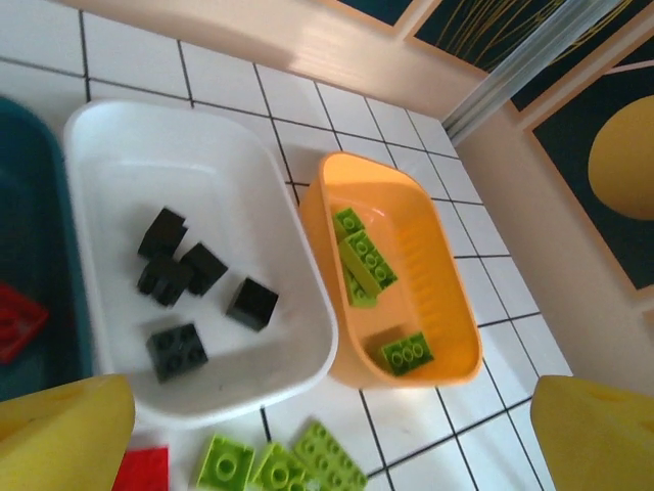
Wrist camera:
Q1. Which way to the orange tray at <450, 307> from the tool tip, left or right?
A: left
B: right
A1. B

Q2. From the wrist camera view, how far is the teal tray at <26, 205> from the fingertips?
A: 15 centimetres
B: 30 centimetres
A2. B

Q3. Would the orange tray at <450, 307> remain out ahead of the end effector after it moves 20 centimetres forward?
A: No
B: Yes
A3. B

